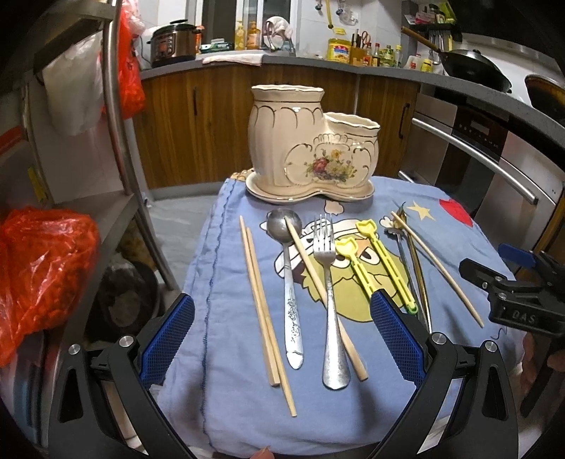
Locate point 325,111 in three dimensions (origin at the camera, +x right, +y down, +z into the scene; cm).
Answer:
(22.7, -64.7, 101.2)

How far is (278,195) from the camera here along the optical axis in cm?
27.1

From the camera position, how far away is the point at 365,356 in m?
0.14

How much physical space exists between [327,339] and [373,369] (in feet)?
0.15

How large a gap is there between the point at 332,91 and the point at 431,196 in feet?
2.97

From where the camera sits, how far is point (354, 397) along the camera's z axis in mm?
115

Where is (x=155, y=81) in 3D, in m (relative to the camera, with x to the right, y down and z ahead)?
(-0.628, -0.747, 0.738)

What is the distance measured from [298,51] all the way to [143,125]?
3.621 feet

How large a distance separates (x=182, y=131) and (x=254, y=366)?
3.769 ft

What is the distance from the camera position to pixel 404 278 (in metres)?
0.20

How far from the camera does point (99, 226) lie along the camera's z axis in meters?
0.30

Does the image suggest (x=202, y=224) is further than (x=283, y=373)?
Yes

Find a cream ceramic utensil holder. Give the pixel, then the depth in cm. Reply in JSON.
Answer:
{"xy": [311, 148], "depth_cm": 22.9}

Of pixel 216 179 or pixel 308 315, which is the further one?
pixel 216 179

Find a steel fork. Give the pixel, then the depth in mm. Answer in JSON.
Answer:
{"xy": [330, 300], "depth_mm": 176}

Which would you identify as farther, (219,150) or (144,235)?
(219,150)

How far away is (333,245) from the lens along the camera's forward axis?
233 millimetres

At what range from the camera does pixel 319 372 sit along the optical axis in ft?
0.43

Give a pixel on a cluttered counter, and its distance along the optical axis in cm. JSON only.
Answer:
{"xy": [317, 64], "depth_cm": 81.5}

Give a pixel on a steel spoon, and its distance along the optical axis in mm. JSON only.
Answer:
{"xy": [288, 279], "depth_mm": 196}

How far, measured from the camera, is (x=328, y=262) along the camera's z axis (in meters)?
0.21
